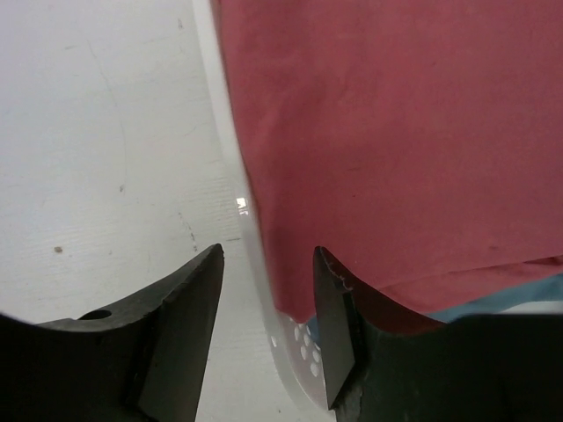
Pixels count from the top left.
Say which is more distant from the camera: the grey-blue t-shirt located at (x=497, y=304) or the white lattice basket located at (x=230, y=167).
The white lattice basket.

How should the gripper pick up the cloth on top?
Pinch a loose fold or edge of the cloth and lift it slowly, without catching the rim of the container.

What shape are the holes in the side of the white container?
Rounded ovals

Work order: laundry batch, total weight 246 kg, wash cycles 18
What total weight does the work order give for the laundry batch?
The work order gives a total weight of 246 kg.

What's the length of the vector from the surface at (x=110, y=153) to the dusty pinkish-red t-shirt located at (x=396, y=132)? Use centimeters.
About 20.9 cm.

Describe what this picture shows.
A dark two-fingered gripper is over the rim of a white container with holes in its side, which holds a reddish cloth lying over a blue one, on a pale, marked surface.

I'm trying to tell which is farther from the camera, the surface at (x=152, y=51) or the surface at (x=363, y=117).
The surface at (x=152, y=51).

I need to know: is the surface at (x=105, y=205) nearer the camera than the dusty pinkish-red t-shirt located at (x=396, y=132) is?
Nope.

